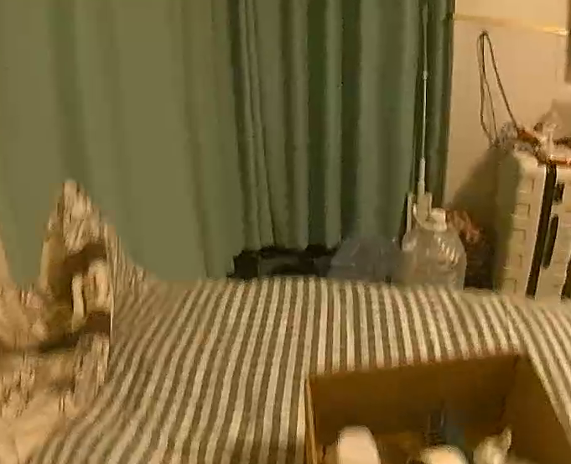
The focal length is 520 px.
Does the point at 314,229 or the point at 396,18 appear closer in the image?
the point at 396,18

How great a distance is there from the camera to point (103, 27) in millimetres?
1129

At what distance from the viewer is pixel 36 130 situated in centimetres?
93.0

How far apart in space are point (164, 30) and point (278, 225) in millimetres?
1238

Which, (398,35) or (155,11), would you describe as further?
(398,35)

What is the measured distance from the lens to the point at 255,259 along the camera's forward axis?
237.6 centimetres

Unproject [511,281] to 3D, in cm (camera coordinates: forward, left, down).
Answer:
(187.8, -88.1, 17.0)

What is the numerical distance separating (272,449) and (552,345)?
0.399 meters

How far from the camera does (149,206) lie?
56.37 inches

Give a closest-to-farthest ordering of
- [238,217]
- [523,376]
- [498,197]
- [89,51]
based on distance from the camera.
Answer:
[523,376]
[89,51]
[498,197]
[238,217]

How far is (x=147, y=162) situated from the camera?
1.405m

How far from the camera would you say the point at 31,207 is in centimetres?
91.0

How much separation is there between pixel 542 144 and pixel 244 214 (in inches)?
54.02

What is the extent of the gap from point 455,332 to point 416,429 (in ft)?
0.654

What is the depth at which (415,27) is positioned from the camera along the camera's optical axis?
6.857ft

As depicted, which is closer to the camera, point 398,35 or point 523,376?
point 523,376

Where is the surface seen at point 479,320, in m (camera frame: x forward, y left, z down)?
(0.681, -0.271, 0.117)

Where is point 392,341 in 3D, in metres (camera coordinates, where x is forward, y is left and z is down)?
(0.647, -0.139, 0.140)

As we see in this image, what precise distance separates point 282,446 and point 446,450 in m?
0.181

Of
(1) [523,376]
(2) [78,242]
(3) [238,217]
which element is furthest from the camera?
(3) [238,217]

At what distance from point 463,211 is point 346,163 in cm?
56.8

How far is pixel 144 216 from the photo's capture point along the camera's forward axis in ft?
4.632

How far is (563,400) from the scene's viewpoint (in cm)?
51.8
